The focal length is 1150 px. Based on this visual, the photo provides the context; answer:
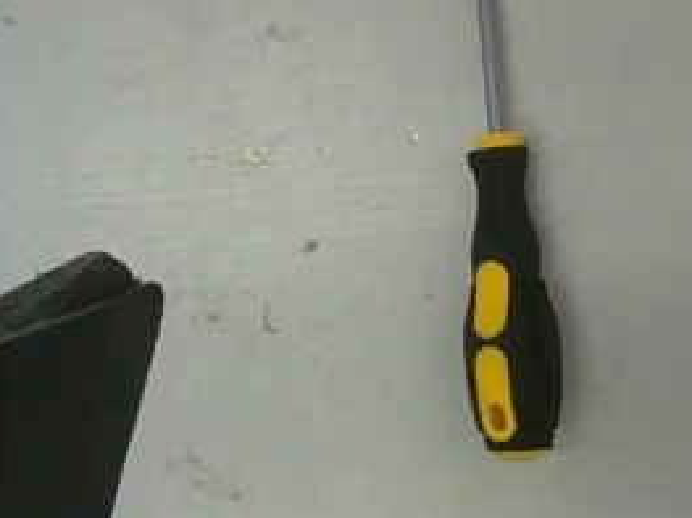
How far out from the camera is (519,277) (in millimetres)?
357

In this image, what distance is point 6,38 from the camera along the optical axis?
1.344 ft

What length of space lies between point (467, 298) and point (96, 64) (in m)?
0.15

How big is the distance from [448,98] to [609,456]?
0.428 ft

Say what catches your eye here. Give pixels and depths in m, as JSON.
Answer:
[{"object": "screwdriver", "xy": [509, 306], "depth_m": 0.355}]

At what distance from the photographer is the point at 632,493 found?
376mm

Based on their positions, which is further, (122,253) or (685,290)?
(122,253)

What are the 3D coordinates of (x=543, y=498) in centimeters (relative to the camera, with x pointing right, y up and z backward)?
(6.6, -7.9, -38.1)

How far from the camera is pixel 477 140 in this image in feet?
1.21

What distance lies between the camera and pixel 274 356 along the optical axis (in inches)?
15.59

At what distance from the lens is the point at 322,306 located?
1.288 ft

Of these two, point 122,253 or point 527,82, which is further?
point 122,253

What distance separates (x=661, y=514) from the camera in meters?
0.37

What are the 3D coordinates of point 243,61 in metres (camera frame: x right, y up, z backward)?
(-0.034, 0.068, -0.395)

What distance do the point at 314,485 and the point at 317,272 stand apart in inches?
2.79

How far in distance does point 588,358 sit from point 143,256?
15.5 centimetres

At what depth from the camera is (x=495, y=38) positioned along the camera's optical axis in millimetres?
379
